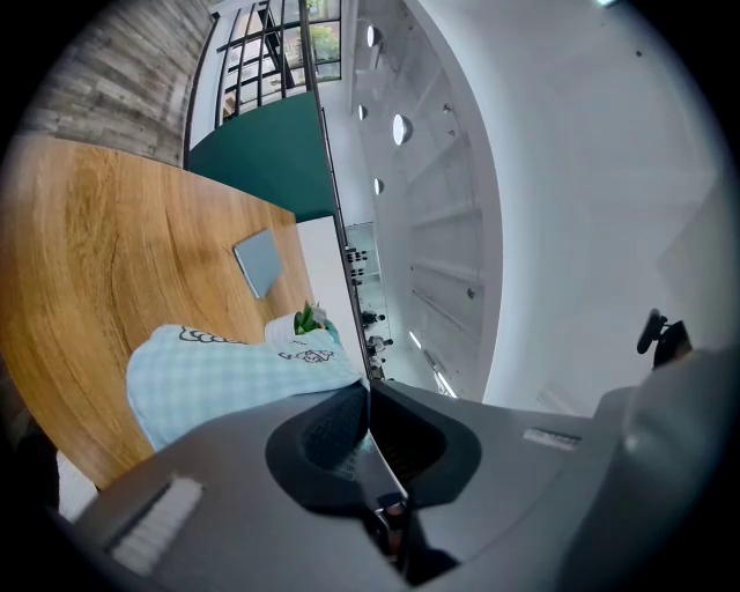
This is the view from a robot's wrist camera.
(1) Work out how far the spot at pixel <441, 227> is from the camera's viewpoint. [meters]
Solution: 3.753 meters
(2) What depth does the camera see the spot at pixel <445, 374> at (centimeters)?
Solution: 430.3 centimeters
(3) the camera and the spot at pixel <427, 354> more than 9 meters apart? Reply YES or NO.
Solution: NO
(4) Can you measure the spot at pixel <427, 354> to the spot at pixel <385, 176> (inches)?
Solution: 224.0 inches
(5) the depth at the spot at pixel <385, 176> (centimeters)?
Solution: 472.3 centimeters
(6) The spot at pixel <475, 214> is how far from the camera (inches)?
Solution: 101.3 inches
